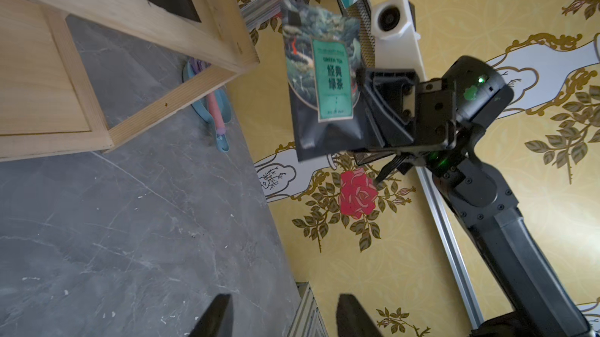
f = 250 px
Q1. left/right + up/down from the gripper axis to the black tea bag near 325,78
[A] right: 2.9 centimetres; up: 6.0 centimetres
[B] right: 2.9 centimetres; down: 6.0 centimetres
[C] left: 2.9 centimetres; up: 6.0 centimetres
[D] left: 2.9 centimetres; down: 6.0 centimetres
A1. [A] right: 2.9 centimetres; up: 6.0 centimetres

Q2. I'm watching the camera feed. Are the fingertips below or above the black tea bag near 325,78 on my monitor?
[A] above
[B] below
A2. [B] below

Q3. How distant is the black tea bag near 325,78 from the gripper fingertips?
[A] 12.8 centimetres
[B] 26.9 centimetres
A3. [A] 12.8 centimetres

